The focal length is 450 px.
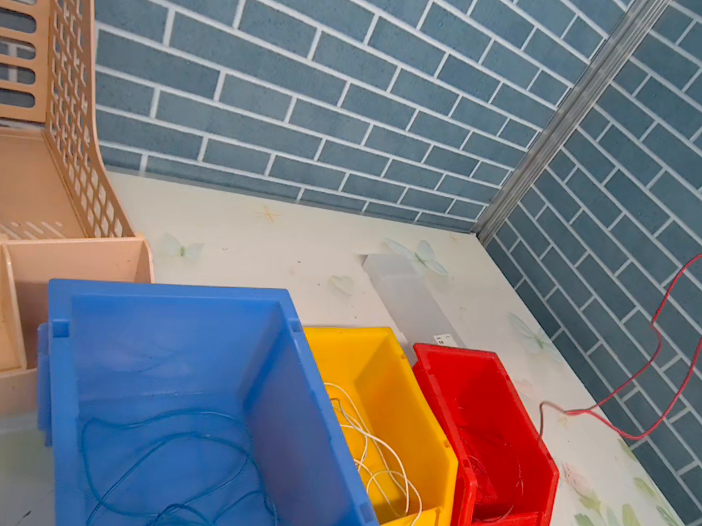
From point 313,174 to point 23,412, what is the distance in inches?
17.96

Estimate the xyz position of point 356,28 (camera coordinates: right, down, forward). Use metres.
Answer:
(0.011, -0.262, 0.565)

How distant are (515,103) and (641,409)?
1.656 feet

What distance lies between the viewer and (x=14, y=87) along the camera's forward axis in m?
0.48

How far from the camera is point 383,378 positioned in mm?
425

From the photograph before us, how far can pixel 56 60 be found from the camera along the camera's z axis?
45.8 cm

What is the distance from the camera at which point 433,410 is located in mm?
395

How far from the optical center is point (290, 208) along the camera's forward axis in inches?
25.37

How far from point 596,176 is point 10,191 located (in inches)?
30.87

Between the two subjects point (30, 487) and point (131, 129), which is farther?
point (131, 129)

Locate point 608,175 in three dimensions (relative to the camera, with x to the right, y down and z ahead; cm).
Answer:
(43.1, -13.4, 71.6)

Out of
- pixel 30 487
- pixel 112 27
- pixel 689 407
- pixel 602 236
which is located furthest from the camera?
pixel 602 236

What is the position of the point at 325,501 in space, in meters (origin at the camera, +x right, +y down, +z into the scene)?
(-0.015, 0.143, 0.277)

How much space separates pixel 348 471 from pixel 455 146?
59.5 cm

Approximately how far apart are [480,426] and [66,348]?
0.39 meters

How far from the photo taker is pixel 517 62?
67.8 centimetres

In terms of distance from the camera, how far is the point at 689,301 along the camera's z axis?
604mm

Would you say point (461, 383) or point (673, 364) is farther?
point (673, 364)

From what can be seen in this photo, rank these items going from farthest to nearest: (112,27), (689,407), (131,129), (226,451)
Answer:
1. (689,407)
2. (131,129)
3. (112,27)
4. (226,451)

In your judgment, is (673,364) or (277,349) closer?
(277,349)

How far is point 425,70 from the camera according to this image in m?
0.64

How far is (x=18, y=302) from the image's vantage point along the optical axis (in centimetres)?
32.5

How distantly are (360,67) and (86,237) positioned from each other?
36.7 centimetres
